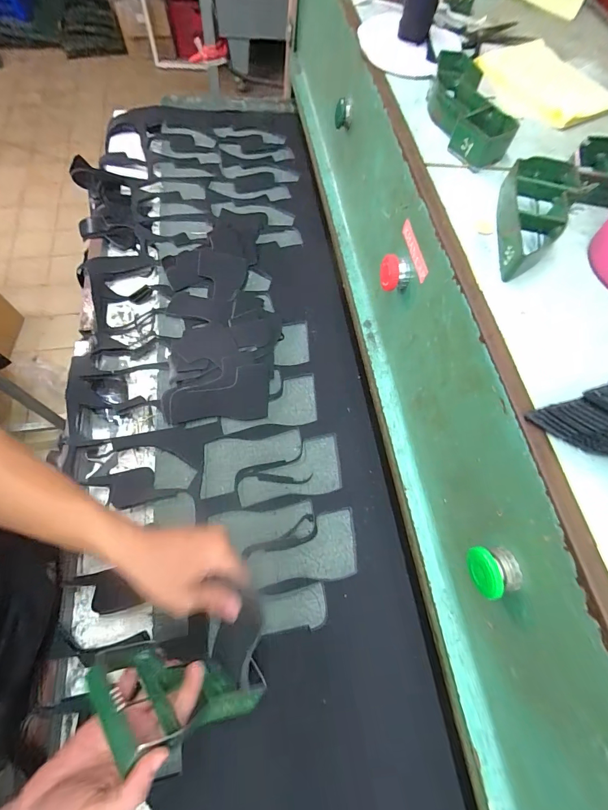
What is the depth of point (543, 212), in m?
0.318
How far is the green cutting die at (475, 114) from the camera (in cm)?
39.3
